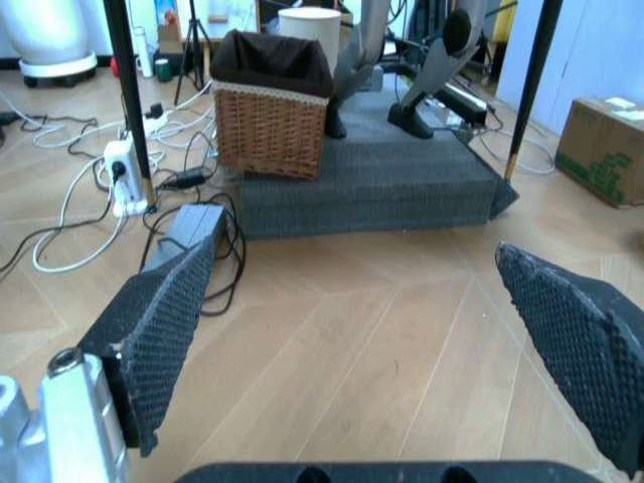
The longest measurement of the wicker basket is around 287 mm.
